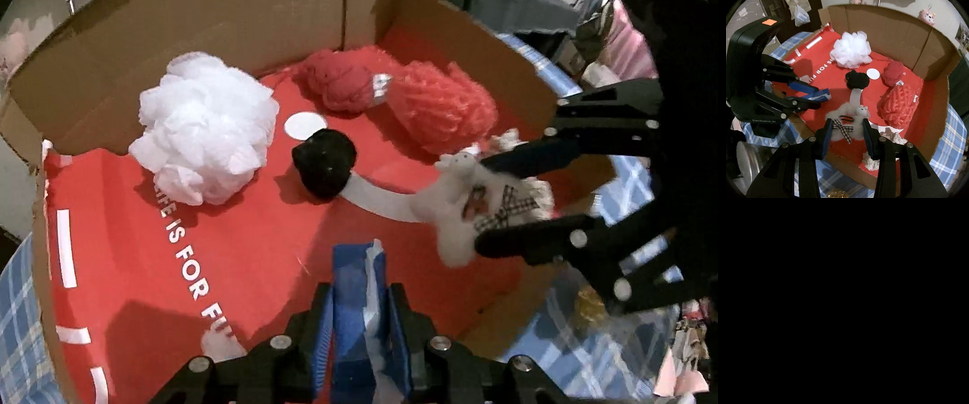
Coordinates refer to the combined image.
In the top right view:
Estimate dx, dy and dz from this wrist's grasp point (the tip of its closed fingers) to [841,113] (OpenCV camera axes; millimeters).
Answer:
(-8, -13, -2)

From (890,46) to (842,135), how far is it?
22.6cm

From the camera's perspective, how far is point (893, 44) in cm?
18.2

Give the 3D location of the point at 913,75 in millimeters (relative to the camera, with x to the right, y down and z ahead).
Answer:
(175, -56, 195)

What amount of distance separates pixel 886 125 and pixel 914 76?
0.499 ft

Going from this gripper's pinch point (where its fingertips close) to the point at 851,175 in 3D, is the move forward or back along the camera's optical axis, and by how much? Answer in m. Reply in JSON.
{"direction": "back", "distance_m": 0.033}

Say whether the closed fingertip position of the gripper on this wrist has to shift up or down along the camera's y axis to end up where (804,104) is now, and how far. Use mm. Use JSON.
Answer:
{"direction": "up", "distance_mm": 26}

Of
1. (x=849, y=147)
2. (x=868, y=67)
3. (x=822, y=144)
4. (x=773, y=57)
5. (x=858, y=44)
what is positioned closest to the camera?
(x=822, y=144)

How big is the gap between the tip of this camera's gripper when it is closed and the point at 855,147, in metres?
0.054

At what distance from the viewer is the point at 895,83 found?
171 millimetres

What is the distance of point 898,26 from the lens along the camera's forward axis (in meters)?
0.136

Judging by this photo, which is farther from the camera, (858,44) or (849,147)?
(858,44)

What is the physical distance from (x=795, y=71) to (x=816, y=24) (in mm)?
1426

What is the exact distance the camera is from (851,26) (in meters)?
0.214

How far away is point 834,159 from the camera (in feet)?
0.384

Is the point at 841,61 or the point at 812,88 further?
the point at 841,61

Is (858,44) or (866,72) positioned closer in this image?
(858,44)

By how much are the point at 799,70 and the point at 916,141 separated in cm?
31.1

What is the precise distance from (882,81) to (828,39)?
0.210 m

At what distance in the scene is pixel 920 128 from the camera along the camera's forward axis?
0.125 meters

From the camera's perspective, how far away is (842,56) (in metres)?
0.180

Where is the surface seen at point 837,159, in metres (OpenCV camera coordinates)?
(-0.014, 0.095, 0.119)

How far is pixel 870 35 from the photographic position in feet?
0.676

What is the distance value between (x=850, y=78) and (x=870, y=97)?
0.054 m

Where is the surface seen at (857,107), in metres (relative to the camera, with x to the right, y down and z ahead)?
(0.014, 0.014, 0.125)

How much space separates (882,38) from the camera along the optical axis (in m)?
0.190

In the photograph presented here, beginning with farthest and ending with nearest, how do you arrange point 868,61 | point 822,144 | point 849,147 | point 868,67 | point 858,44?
point 868,67, point 868,61, point 858,44, point 849,147, point 822,144
